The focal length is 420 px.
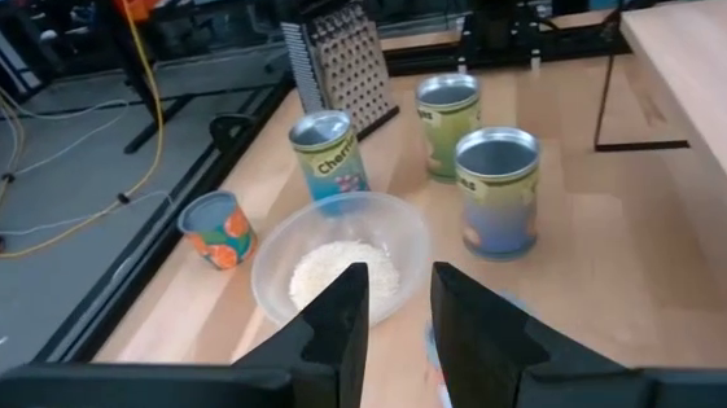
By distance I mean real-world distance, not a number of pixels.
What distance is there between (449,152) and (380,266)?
0.474 ft

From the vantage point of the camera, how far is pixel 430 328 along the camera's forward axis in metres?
0.339

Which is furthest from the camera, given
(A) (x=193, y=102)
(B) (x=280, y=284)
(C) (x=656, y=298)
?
(A) (x=193, y=102)

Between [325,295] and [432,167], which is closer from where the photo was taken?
[325,295]

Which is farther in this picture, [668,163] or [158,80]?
[158,80]

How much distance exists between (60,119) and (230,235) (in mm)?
4293

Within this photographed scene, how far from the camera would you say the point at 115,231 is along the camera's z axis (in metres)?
2.193

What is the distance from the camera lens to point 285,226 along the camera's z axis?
1.351ft

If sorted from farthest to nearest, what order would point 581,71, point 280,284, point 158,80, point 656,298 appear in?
point 158,80
point 581,71
point 280,284
point 656,298

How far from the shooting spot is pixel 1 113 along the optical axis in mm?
4006

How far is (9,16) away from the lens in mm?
3647

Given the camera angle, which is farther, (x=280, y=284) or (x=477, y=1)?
(x=477, y=1)

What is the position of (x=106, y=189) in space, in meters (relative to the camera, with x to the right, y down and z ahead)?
(-1.587, -0.088, 2.557)

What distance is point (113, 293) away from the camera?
1.407 feet

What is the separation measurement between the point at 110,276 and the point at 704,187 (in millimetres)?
2163

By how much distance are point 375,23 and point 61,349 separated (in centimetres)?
49.6

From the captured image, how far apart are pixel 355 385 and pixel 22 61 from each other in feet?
17.007

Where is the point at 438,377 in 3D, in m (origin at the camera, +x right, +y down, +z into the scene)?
(0.055, 0.128, 0.309)

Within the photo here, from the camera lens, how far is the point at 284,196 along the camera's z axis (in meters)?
0.525

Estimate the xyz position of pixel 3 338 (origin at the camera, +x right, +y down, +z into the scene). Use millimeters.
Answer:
(-1552, 580, 1767)

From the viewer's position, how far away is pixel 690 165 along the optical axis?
1.348ft

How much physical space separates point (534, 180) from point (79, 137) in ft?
12.690

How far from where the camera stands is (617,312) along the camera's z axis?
12.44 inches
